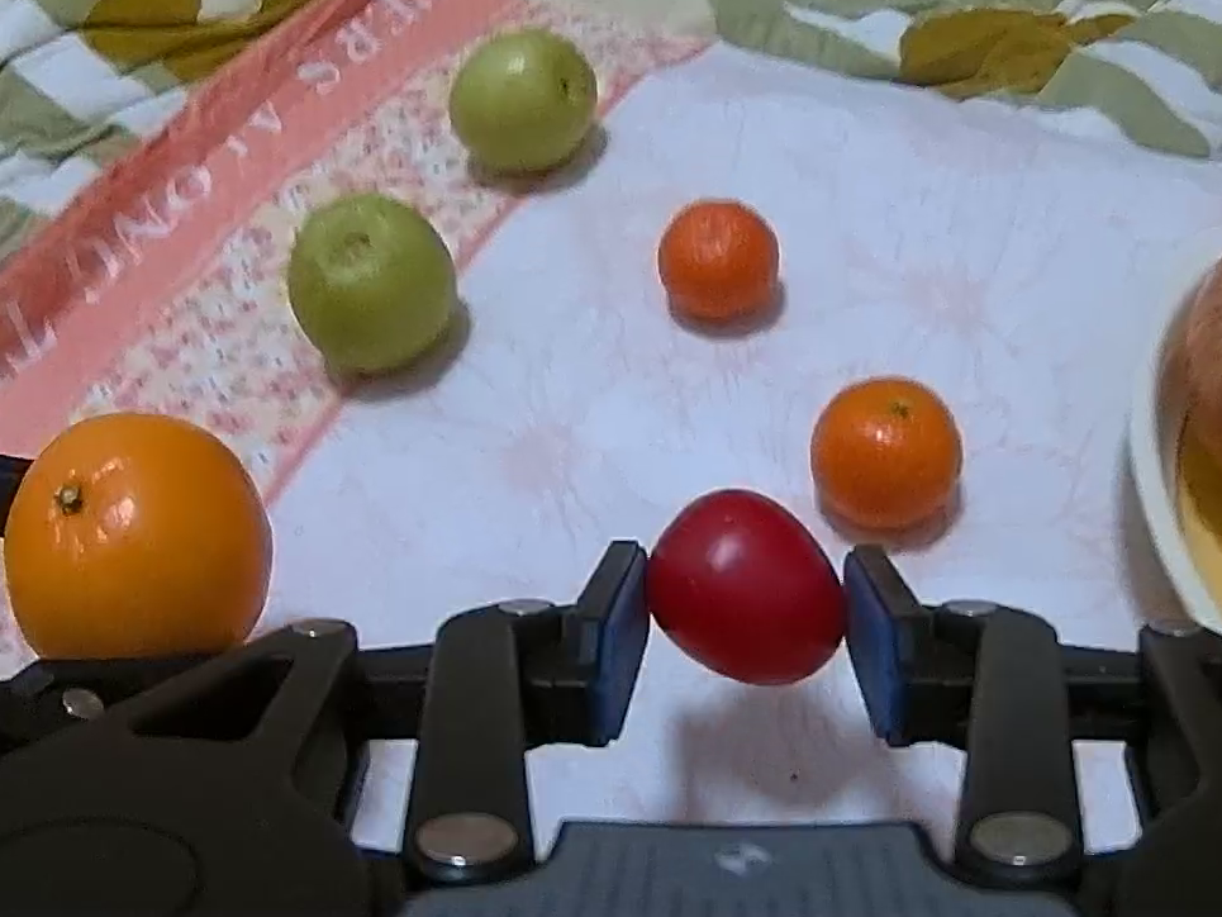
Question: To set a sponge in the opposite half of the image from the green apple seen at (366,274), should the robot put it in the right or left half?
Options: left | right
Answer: right

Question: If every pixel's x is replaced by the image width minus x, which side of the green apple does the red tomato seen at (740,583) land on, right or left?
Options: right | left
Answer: left

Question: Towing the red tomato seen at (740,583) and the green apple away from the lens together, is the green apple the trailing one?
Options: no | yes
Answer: no

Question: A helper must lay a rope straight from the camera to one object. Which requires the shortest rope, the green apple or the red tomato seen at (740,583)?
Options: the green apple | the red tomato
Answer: the red tomato

